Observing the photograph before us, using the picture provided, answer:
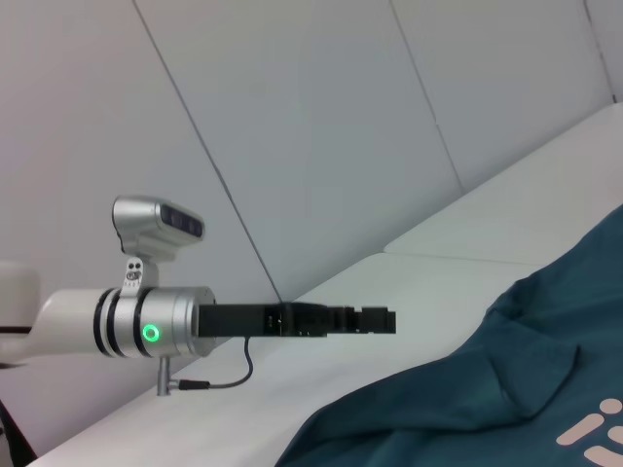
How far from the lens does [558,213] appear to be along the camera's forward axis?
76.4 cm

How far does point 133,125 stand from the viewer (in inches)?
33.51

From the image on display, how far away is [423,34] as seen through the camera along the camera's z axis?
39.70 inches

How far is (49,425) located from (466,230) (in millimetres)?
662

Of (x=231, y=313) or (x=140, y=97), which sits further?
(x=140, y=97)

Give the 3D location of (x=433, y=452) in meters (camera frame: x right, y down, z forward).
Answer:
(0.083, 0.156, 0.426)

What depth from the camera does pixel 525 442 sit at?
1.310 feet

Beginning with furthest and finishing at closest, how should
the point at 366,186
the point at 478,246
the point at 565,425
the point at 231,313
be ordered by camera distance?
the point at 366,186 → the point at 478,246 → the point at 231,313 → the point at 565,425

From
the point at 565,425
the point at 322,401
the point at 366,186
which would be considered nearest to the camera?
the point at 565,425

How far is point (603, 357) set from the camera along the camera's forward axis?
447 mm

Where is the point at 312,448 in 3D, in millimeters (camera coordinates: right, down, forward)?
(-4, 176, 492)

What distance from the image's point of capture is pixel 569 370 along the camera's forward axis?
17.44 inches

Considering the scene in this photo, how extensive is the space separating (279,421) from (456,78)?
0.705m

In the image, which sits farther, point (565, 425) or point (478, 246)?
point (478, 246)

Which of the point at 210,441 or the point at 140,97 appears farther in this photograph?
the point at 140,97

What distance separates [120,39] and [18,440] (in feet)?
1.908

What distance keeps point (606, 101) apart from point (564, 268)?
0.712 metres

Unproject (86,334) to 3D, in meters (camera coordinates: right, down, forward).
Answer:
(-0.179, 0.076, 0.461)

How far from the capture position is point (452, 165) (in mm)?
1059

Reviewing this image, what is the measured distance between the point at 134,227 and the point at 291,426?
0.243 metres

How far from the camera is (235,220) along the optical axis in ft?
3.031

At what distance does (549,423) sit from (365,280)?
0.462m

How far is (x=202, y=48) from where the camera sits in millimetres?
878
